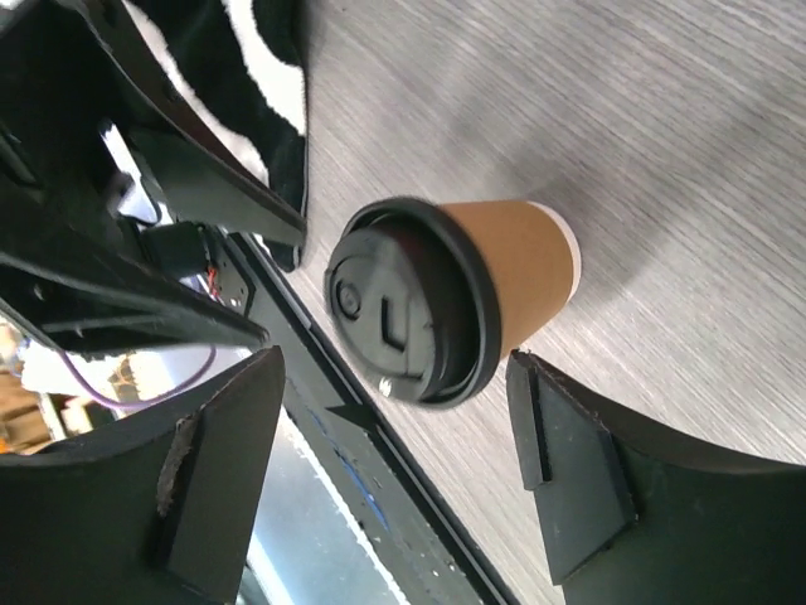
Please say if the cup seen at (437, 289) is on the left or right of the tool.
Right.
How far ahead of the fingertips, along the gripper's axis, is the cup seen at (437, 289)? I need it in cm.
3.3 cm.
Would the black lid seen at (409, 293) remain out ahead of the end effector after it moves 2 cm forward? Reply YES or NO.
YES.
